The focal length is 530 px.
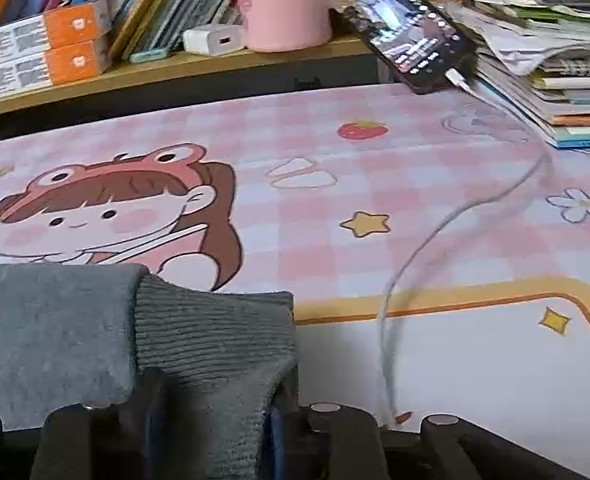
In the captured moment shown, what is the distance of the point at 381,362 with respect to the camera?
19.1 centimetres

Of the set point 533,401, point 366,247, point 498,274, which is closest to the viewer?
point 533,401

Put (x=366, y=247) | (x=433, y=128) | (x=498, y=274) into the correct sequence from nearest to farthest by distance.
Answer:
(x=498, y=274) < (x=366, y=247) < (x=433, y=128)

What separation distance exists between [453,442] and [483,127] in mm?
343

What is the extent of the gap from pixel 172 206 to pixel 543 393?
237 millimetres

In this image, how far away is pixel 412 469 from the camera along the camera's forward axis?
8.7 centimetres

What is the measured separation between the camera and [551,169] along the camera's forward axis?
31.4 cm

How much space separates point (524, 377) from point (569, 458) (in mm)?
38

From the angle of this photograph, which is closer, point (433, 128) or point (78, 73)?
point (433, 128)

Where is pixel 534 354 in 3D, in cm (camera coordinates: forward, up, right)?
(18.7, -4.2, 9.2)

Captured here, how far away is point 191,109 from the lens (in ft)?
1.65

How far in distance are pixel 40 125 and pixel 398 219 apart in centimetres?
47.8

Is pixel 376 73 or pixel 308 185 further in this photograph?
pixel 376 73

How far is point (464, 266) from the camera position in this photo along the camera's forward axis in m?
0.24

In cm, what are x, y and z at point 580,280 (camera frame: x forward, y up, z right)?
(22.0, -1.7, 13.1)

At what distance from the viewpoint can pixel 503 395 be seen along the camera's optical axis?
0.566 feet

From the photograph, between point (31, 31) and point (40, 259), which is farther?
point (31, 31)

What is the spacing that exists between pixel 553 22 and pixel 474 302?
0.760 feet

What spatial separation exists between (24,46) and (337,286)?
1.531 ft

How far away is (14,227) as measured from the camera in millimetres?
326

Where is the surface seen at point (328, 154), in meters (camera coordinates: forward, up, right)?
(0.368, 0.059, 0.024)

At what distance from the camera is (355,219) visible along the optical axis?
28.5cm

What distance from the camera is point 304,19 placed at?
1.569ft
